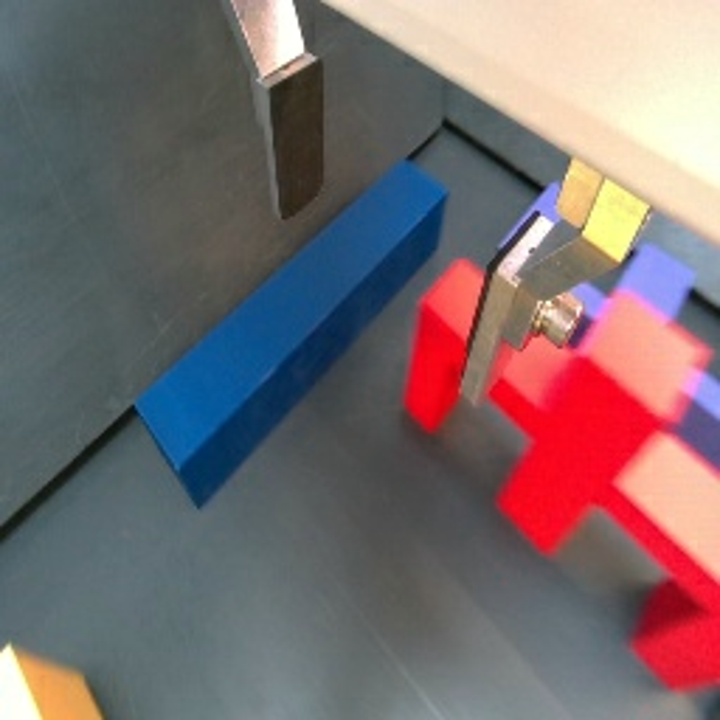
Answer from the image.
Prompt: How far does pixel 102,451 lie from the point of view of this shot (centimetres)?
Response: 23.3 centimeters

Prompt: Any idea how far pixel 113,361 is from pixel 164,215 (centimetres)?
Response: 6.5 centimeters

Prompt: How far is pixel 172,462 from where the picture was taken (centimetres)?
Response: 19.3 centimeters

